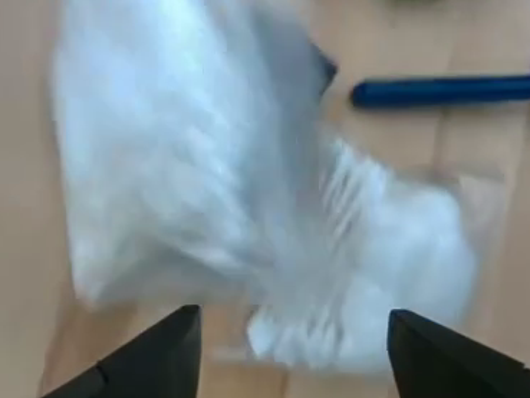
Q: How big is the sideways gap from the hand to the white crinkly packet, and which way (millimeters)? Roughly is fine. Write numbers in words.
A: Twenty millimetres to the left.
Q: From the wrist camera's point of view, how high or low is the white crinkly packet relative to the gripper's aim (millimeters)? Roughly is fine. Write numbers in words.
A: Nineteen millimetres up.
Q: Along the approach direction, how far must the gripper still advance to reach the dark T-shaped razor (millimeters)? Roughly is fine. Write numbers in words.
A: One hundred four millimetres.
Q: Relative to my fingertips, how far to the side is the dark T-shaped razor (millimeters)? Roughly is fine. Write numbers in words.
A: Eighty-three millimetres to the right.
